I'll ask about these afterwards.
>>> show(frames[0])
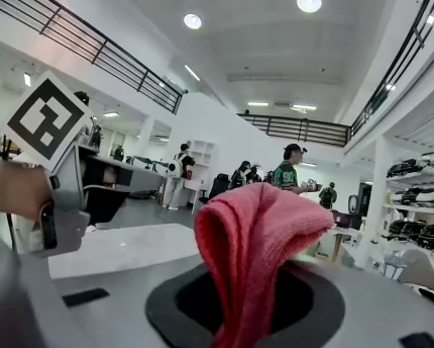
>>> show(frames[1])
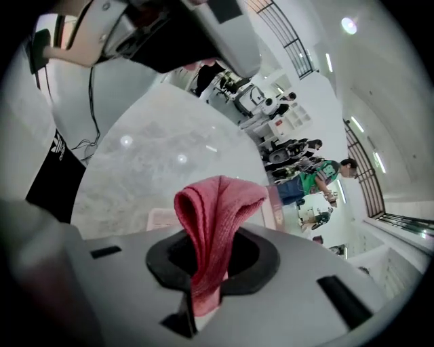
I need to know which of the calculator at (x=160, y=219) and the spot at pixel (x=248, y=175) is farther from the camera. The spot at pixel (x=248, y=175).
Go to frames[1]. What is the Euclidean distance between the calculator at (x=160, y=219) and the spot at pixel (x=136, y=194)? About 6 cm.
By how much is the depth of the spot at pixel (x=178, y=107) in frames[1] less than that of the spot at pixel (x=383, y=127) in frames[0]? 121 cm.
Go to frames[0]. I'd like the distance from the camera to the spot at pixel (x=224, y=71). About 625 cm.
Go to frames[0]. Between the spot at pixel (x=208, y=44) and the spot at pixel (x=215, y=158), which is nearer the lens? The spot at pixel (x=215, y=158).
